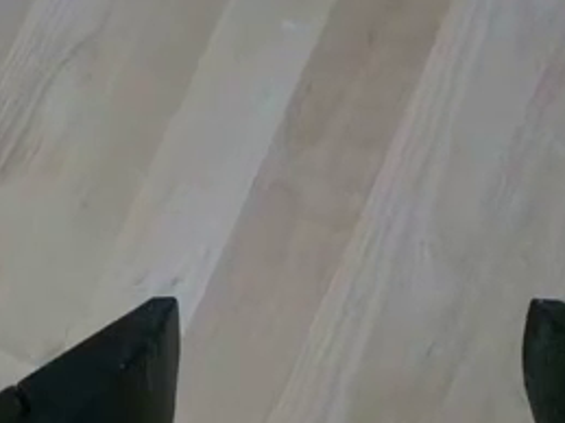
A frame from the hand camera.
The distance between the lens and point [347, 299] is 28.2 cm.
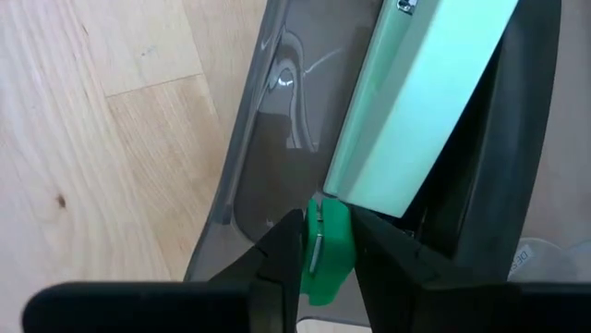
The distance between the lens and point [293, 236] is 7.9 cm.
